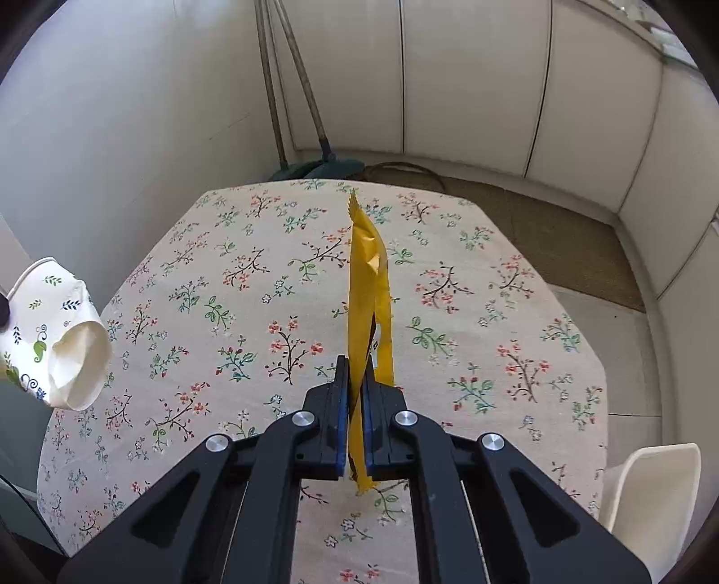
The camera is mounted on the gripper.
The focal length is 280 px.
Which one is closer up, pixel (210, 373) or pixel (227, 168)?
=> Pixel (210, 373) is nearer.
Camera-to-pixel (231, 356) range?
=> 9.1 inches from the camera.
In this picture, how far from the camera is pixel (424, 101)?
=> Looks like 24.9 inches.
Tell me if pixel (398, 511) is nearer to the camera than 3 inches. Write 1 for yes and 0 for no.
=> 0
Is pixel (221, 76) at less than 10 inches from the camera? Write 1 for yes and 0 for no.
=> 0
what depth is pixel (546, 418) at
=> It's about 6.7 inches away.
